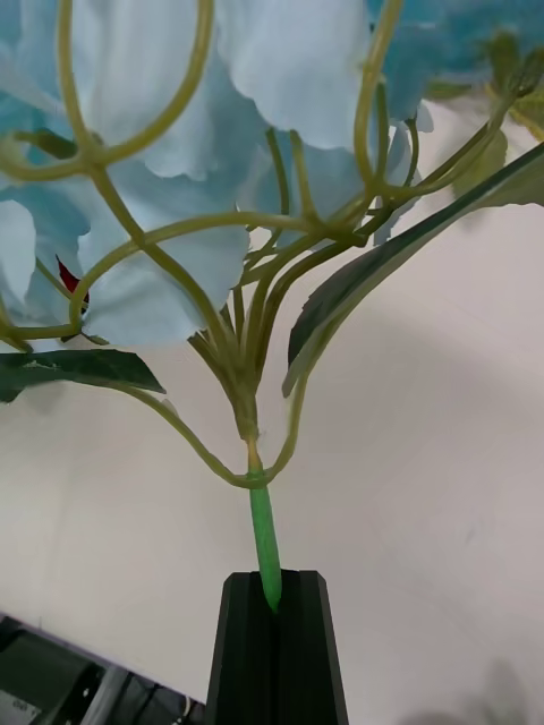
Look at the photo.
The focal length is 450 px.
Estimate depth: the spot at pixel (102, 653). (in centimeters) 38.3 cm
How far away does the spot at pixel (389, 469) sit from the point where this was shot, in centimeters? 30.3 cm
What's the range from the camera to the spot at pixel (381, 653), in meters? 0.335 m
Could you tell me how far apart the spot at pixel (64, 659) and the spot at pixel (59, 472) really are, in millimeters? 387 mm
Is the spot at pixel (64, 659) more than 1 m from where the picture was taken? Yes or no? no
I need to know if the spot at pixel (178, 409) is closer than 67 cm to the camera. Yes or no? yes
